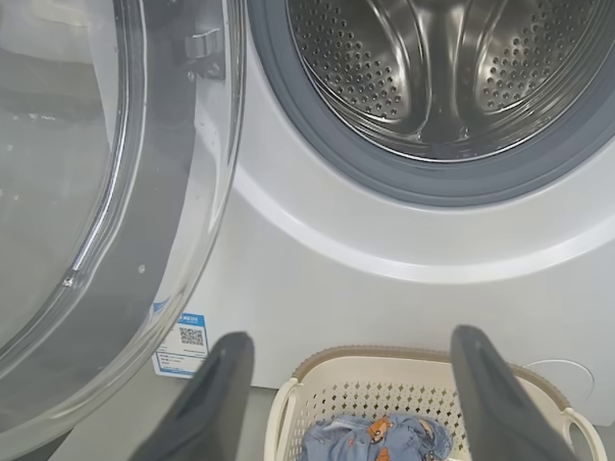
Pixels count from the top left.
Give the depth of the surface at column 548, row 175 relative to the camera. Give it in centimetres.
Around 42.2 cm

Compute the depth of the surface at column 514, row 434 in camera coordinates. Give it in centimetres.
Around 7.5 cm

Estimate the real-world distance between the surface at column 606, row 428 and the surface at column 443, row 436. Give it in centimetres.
Around 23.3 cm

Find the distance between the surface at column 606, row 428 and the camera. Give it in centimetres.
Around 58.1 cm

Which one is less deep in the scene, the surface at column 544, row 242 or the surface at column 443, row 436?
The surface at column 544, row 242

